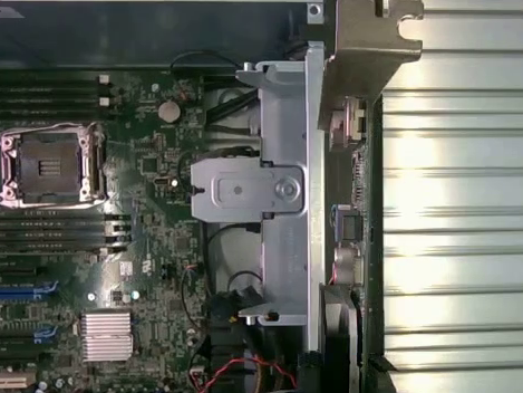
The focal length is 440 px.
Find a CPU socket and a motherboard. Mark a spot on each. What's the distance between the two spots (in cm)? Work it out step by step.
CPU socket: pixel (52, 165), depth ≈ 40.6 cm
Motherboard: pixel (87, 289), depth ≈ 41.1 cm
Gap in the image plane ≈ 12.0 cm
Depth gap = 41.1 - 40.6 = 0.5 cm
Total distance = sqrt(gap in the image plane^2 + depth gap^2) = sqrt(12.0^2 + 0.5^2) = 12.0 cm
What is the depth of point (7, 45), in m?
0.35
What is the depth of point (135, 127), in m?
0.41
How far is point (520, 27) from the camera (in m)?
0.41
